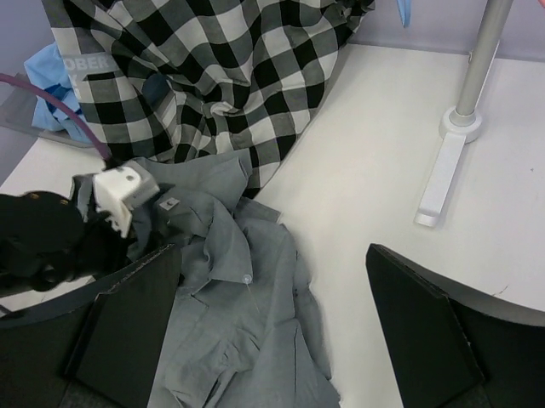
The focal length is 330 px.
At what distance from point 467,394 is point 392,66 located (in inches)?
25.21

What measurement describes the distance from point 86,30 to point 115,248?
0.307 m

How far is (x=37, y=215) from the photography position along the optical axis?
10.38 inches

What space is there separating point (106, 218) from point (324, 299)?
29.1cm

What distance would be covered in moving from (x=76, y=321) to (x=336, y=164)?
502 millimetres

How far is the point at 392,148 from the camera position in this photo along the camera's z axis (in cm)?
53.5

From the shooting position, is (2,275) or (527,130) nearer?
(2,275)

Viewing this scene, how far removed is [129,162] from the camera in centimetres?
35.8

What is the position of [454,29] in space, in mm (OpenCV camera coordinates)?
(314, -314, 579)

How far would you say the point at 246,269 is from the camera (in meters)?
0.429

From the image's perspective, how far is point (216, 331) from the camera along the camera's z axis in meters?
0.415

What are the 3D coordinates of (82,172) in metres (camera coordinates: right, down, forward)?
(-0.390, -0.070, 0.666)

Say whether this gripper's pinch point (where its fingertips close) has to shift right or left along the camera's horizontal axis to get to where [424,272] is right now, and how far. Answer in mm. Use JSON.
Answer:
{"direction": "right", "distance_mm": 49}

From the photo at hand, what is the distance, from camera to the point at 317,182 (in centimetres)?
53.8

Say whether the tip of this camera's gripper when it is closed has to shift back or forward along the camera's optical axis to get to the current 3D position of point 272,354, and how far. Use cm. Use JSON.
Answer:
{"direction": "forward", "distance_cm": 22.7}

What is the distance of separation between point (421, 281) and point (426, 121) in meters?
0.518

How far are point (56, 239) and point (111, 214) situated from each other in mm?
84

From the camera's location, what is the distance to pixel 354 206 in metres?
0.506

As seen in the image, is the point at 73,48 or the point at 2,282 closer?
the point at 2,282

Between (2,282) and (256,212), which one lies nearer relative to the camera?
(2,282)

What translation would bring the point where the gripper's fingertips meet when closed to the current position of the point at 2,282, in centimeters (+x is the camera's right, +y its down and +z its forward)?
(-23.1, 4.4, 13.0)

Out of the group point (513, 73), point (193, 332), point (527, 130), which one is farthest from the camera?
point (513, 73)

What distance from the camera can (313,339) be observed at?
1.395 feet

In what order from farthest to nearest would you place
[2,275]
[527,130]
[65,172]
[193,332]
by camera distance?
[65,172] > [527,130] > [193,332] > [2,275]

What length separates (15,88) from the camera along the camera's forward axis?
2.277 feet

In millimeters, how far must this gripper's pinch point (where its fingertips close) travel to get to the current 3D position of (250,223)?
337

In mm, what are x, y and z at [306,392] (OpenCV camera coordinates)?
(34, 209, 374)
